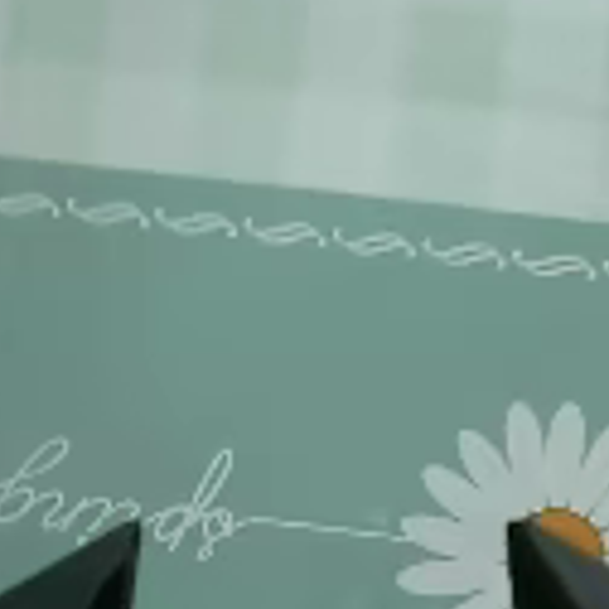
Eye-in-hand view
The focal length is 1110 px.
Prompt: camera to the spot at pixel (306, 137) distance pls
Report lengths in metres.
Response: 0.45 metres

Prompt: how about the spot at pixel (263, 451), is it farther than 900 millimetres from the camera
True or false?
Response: False

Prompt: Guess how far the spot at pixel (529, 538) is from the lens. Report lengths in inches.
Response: 7 inches

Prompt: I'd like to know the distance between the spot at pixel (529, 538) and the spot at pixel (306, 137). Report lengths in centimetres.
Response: 29 centimetres

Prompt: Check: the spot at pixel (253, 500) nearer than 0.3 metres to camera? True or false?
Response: False

